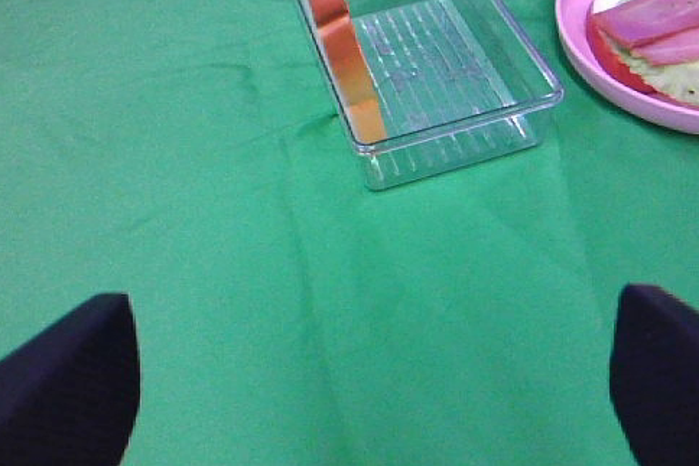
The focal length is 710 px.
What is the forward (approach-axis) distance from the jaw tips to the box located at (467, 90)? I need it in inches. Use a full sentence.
The box located at (467, 90) lies ahead of the gripper tips, along the gripper axis, by 15.0 inches.

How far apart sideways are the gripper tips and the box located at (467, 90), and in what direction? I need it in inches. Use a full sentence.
Measured left/right from the fingertips, the box located at (467, 90) sits 2.8 inches right.

